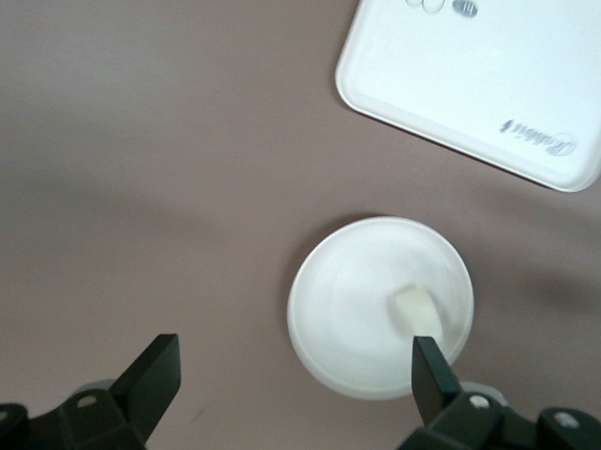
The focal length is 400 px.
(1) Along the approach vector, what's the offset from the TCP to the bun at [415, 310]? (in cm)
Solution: About 24 centimeters.
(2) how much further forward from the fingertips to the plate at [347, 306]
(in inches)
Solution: About 10 inches.
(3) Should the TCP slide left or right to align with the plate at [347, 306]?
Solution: Right.
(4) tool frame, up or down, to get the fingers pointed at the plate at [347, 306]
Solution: Down.
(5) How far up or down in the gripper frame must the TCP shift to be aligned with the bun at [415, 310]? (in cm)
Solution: 6 centimeters down.
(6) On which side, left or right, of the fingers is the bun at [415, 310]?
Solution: Right.
